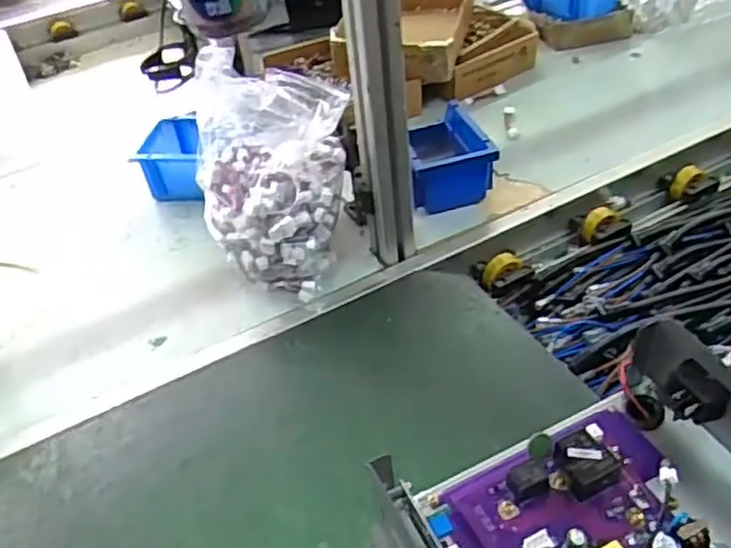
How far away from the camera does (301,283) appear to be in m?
0.76

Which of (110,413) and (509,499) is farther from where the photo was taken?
(110,413)

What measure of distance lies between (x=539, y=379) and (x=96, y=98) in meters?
1.02

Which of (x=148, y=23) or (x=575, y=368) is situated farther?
(x=148, y=23)

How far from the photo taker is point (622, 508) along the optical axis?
39.9 cm

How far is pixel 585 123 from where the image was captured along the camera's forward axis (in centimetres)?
97.5

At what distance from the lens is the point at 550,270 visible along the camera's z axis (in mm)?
815

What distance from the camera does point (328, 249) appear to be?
0.79 meters

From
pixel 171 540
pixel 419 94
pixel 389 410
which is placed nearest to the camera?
pixel 171 540

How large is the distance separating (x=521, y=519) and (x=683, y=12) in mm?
998

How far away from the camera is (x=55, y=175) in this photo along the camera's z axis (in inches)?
40.83

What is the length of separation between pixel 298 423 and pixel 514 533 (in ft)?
0.95

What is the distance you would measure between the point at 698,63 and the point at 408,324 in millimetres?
723

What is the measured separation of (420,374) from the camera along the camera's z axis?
65.5 centimetres

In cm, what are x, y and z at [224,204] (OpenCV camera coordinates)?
(-14.4, -7.1, 73.4)

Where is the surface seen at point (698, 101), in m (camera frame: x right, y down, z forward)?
(0.458, -0.238, 0.987)

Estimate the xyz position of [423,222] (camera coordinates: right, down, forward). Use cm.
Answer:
(6.7, -6.1, 83.7)

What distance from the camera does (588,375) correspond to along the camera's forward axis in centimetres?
68.9

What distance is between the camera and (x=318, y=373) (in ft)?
2.25

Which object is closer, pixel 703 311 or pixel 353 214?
pixel 703 311

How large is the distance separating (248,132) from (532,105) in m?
0.46

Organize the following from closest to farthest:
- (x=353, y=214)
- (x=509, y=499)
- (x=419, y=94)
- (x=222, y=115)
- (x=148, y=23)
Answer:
(x=509, y=499) → (x=222, y=115) → (x=353, y=214) → (x=419, y=94) → (x=148, y=23)

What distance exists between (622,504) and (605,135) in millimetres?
664
